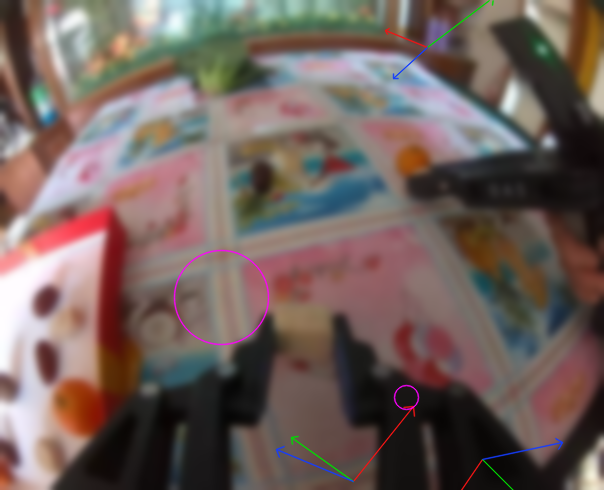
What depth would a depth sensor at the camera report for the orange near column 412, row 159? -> That's 18.8 centimetres.
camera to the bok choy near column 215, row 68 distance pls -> I'd say 30.4 centimetres.
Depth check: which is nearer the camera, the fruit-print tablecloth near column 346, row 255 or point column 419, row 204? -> That's the fruit-print tablecloth near column 346, row 255.
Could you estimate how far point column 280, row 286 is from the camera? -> About 14.5 centimetres.
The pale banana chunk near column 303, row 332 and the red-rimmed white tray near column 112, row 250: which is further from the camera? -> That would be the red-rimmed white tray.
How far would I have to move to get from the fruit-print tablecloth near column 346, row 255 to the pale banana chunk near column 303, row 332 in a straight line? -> The distance is about 6.9 centimetres.
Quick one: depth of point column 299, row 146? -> The depth is 23.0 centimetres.
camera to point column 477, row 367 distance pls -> Roughly 10.8 centimetres from the viewpoint.
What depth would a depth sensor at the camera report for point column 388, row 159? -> It's 21.8 centimetres away.
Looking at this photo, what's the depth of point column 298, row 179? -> Somewhere near 20.1 centimetres.
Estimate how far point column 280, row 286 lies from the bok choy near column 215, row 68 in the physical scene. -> About 35.4 centimetres apart.
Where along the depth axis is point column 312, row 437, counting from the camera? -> Roughly 9.5 centimetres.
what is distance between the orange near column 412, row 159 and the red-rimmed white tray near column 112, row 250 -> Close to 23.7 centimetres.
